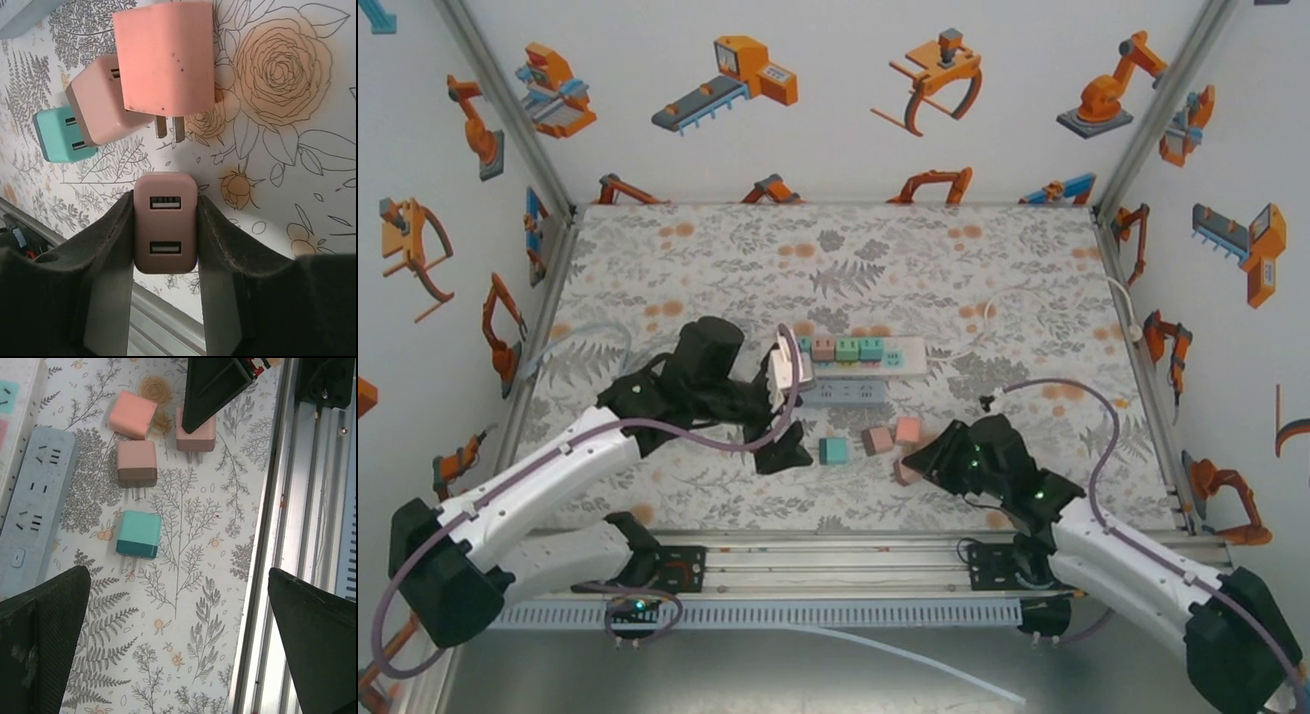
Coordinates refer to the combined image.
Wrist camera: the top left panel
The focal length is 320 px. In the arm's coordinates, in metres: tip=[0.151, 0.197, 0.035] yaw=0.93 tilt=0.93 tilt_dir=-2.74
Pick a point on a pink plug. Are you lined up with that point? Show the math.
Pink plug: pixel (165, 235)
Going straight down, the gripper lands at: (203, 184)
Error right in the picture: about 0.019 m (measured in the arm's xy plane; from this camera angle, the point appears left of the landing spot)
Error up in the picture: about 0.000 m
Picture right, in the arm's axes = (cos(yaw), sin(yaw)) = (cos(0.93), sin(0.93)) = (0.598, 0.802)
Picture up, in the arm's axes = (-sin(yaw), cos(yaw)) = (-0.802, 0.598)
Move = error right * picture right + error up * picture up = 0.019 * (0.598, 0.802) + 0.000 * (-0.802, 0.598) = (0.011, 0.015) m
Target = tip + move = (0.151, 0.197) + (0.011, 0.015) = (0.162, 0.212) m
Length of the move = sqrt(0.011^2 + 0.015^2) = 0.019 m
Lined up (within 0.02 m)? 0.019 < 0.02, so yes
